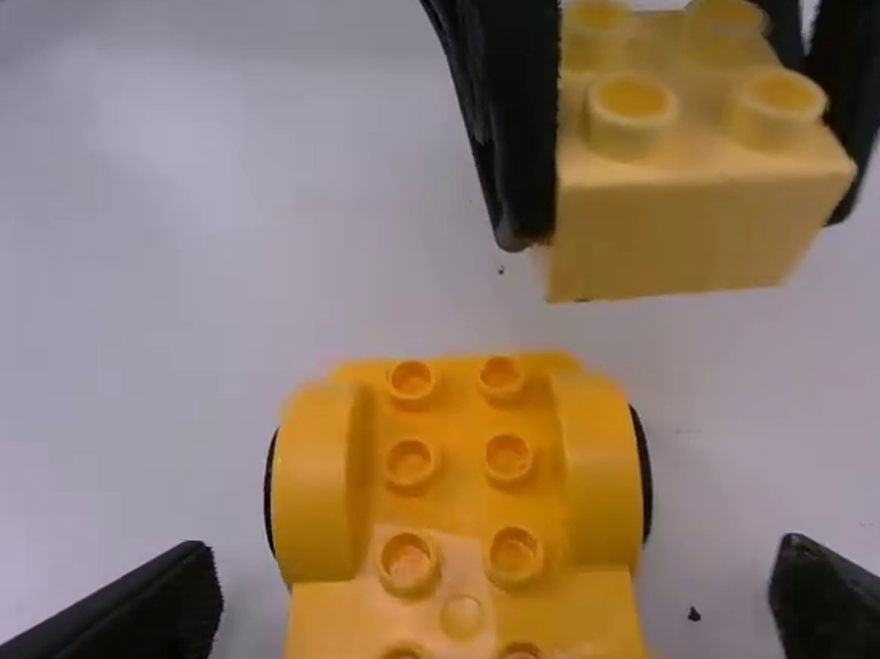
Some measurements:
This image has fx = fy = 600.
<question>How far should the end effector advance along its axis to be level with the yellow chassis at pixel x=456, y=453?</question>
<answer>0.5 in</answer>
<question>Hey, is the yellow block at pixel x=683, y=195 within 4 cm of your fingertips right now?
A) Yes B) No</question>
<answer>B</answer>
